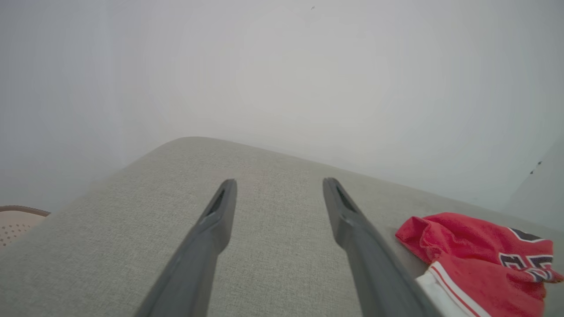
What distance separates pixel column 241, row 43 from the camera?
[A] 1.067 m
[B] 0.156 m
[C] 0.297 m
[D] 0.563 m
D
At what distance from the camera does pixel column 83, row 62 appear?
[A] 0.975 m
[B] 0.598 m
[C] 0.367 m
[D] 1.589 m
B
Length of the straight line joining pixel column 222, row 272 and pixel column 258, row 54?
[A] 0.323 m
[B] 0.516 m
B
